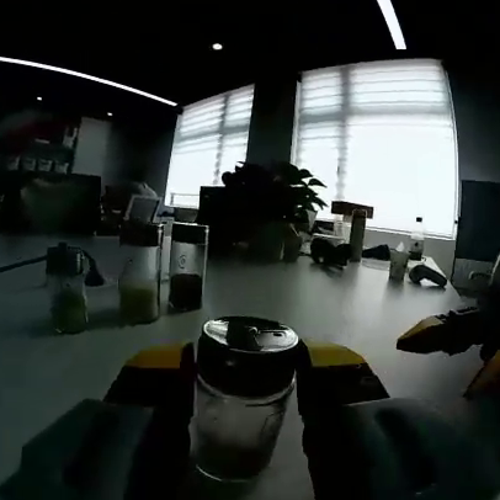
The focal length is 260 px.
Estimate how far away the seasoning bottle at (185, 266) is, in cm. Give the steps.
True size ≈ 4.9 cm
Endpoints: (170, 266), (205, 268)
Apparent size = √((205 - 170)² + (268 - 266)²) = 35 px
Distance = focal length × true size / apparent size = 260 × 4.9 / 35 = 36.4 cm
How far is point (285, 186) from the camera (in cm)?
88.7
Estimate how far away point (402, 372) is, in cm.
20.8
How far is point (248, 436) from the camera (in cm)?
8.7
